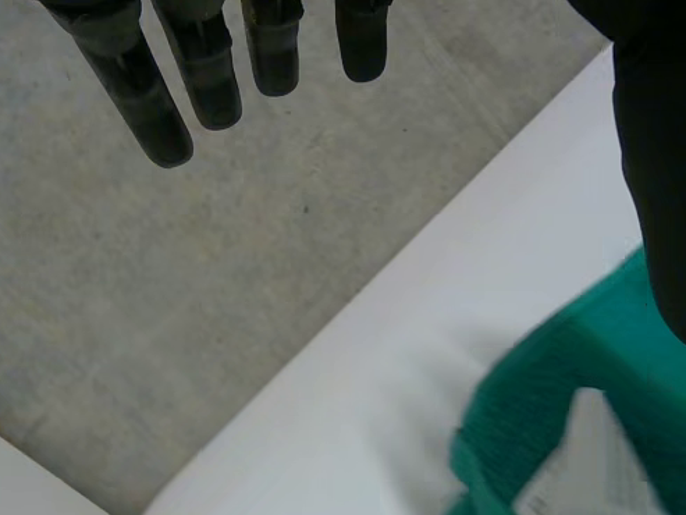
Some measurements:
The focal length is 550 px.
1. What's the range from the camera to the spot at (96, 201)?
53.1 centimetres
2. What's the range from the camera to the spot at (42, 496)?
49.5 centimetres
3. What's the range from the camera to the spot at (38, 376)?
53.8 centimetres
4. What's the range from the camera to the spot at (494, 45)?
57.4 centimetres
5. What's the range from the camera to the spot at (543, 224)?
35.5 centimetres
